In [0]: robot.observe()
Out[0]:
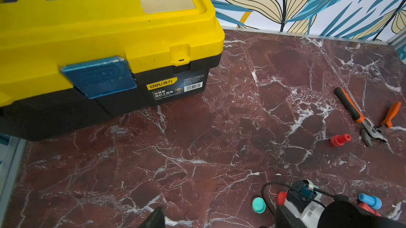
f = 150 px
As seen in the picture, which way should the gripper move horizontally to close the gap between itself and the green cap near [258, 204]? Right.
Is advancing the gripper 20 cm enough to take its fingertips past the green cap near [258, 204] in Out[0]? Yes.
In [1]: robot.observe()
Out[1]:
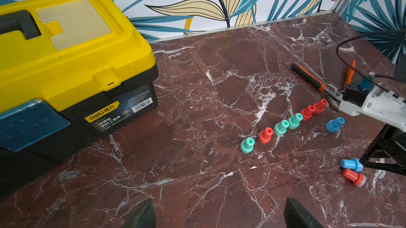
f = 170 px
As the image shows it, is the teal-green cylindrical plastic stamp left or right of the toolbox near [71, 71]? Right.
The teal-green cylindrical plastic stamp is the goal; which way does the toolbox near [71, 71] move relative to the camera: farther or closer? Farther.
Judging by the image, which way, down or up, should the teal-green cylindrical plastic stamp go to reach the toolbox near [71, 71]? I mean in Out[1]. Up.
